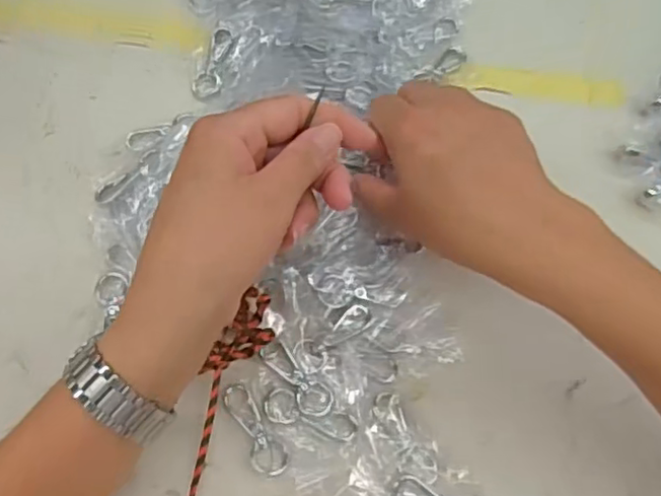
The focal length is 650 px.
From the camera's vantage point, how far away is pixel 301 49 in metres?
0.482

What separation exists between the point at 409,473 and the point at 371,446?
25 mm

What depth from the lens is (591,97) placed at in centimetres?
51.1

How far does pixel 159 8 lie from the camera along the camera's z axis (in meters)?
0.512

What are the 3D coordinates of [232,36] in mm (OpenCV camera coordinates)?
(-76, -162, 490)

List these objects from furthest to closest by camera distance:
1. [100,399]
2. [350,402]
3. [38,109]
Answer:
1. [38,109]
2. [350,402]
3. [100,399]

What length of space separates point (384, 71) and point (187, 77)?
14.9 cm

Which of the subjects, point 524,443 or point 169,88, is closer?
point 524,443

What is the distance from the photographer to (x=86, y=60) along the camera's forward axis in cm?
48.7

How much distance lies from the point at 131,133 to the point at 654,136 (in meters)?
0.379

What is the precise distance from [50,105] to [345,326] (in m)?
0.274

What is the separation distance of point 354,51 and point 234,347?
24.5 centimetres

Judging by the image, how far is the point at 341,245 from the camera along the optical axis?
42.1cm

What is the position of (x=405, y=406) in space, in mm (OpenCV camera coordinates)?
(44, 95, 397)

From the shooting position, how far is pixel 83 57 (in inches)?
19.25

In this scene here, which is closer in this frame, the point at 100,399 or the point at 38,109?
the point at 100,399

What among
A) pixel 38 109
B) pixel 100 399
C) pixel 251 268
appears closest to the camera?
pixel 100 399

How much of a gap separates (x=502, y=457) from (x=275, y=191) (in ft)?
0.700

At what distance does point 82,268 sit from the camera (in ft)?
1.363

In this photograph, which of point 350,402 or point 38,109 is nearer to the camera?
point 350,402

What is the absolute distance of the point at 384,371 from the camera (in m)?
0.401

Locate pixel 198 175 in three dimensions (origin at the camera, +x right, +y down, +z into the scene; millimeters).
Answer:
(-63, -34, 300)

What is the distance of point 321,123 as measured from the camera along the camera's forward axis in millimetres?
355
